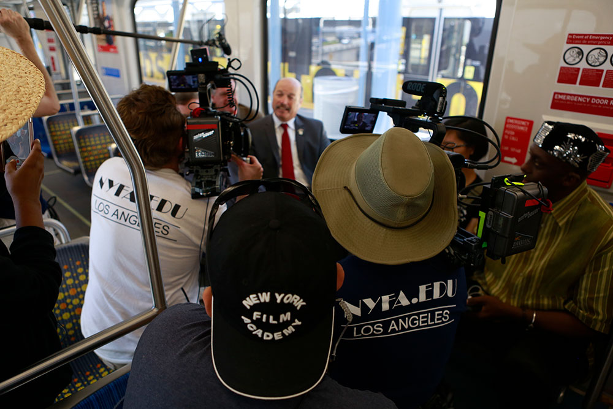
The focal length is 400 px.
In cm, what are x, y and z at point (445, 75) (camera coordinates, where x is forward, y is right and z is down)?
(321, 111, -104)

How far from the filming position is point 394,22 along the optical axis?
343 cm

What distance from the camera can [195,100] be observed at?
12.0 feet

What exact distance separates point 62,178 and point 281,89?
4.13 meters

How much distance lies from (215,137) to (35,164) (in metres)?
0.64

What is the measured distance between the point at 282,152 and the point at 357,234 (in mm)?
2035

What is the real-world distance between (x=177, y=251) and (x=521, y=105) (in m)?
2.23

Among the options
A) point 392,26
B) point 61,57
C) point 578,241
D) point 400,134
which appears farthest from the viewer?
point 61,57

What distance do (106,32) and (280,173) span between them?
1.46 m

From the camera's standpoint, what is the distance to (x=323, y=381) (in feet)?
2.59

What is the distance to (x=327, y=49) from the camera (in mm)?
4012

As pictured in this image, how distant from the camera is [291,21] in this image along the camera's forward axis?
4.12m

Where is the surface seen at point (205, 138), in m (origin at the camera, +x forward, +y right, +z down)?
(1.51, -0.38, -0.25)

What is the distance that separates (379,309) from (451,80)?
2569 millimetres

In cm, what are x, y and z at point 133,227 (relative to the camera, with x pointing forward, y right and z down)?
(139, -60, 8)

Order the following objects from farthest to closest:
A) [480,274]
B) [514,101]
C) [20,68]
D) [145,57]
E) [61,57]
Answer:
[61,57]
[145,57]
[514,101]
[480,274]
[20,68]

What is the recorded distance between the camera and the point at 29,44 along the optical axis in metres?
1.39

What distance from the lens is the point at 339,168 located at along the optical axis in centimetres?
138

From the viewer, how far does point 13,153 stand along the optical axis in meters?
1.12

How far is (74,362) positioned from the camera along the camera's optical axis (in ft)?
5.94

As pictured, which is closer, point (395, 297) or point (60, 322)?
point (395, 297)

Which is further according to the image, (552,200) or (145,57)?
(145,57)

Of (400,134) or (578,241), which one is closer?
(400,134)
